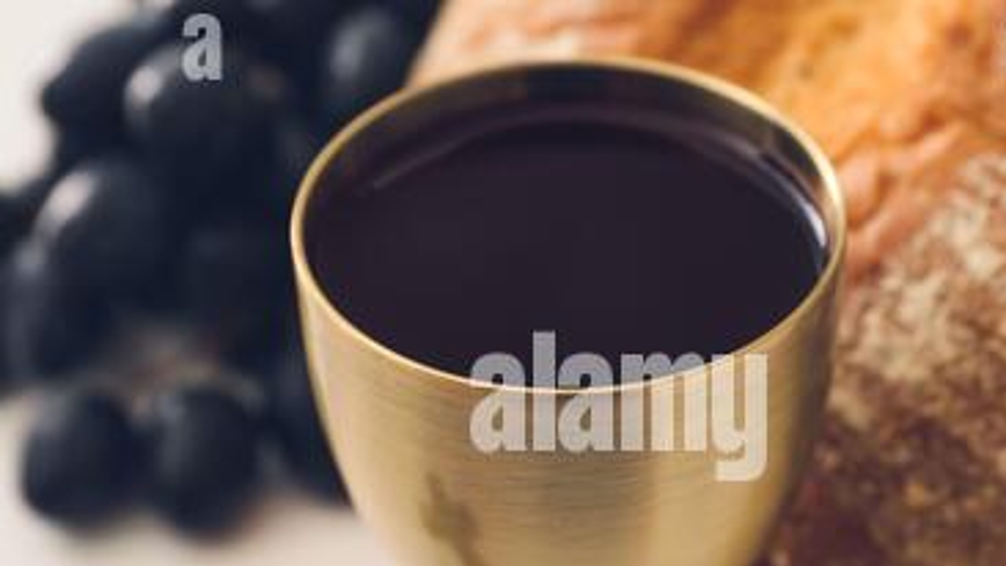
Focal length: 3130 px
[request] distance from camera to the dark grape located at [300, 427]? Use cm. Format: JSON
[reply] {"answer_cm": 53}
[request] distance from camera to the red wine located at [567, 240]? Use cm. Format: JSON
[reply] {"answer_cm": 44}
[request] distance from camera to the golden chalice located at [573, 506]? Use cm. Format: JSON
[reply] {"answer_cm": 42}
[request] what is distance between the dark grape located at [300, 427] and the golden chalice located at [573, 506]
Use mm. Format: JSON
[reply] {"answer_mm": 123}
